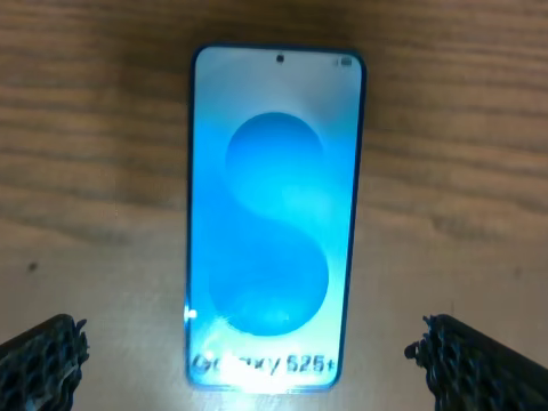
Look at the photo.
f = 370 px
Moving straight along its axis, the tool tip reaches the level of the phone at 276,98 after 3.5 in.
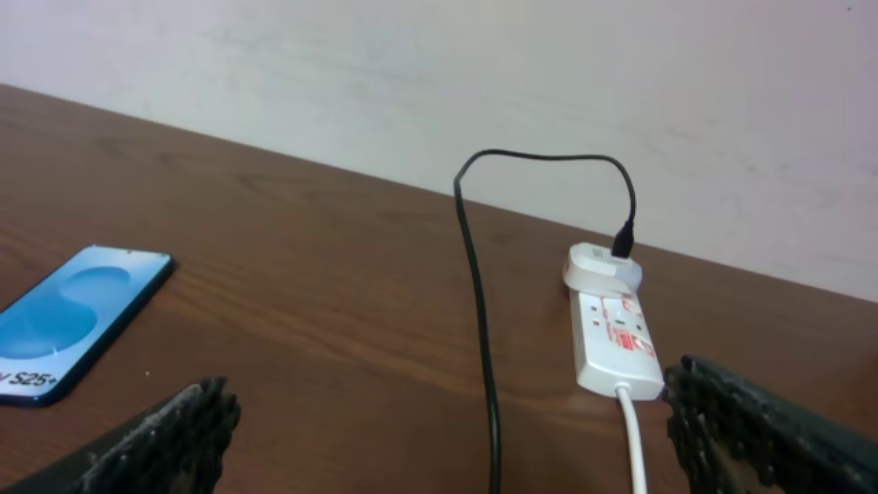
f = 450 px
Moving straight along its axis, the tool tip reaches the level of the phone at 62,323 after 7.0 in.
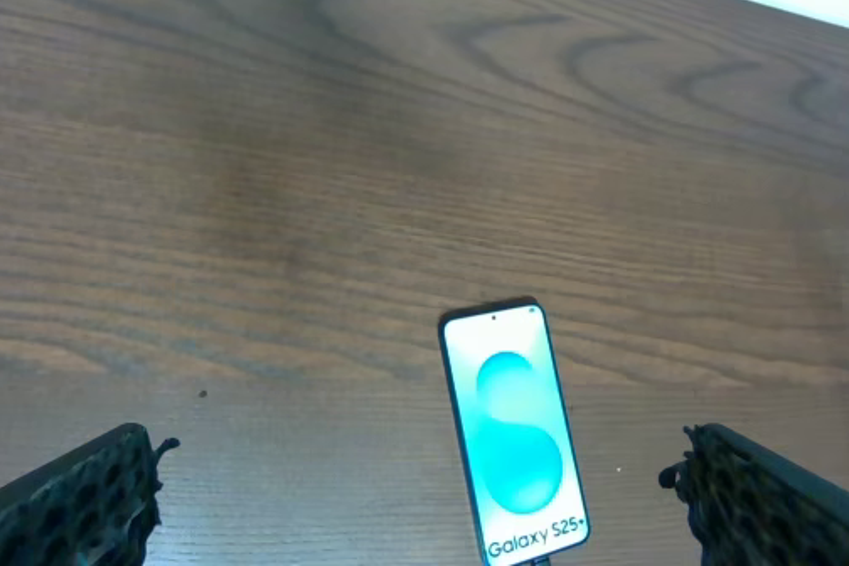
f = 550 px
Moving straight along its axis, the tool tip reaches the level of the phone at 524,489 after 6.9 in.
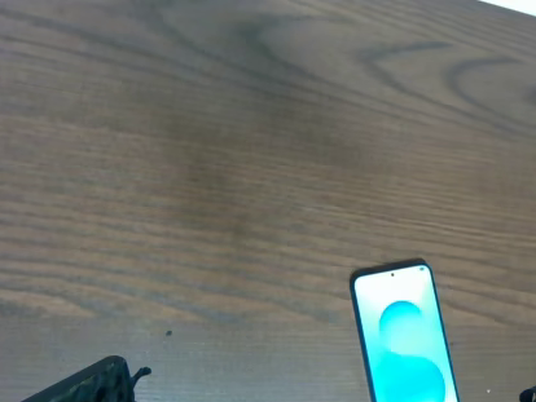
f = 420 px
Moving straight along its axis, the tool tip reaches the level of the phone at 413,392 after 7.1 in.
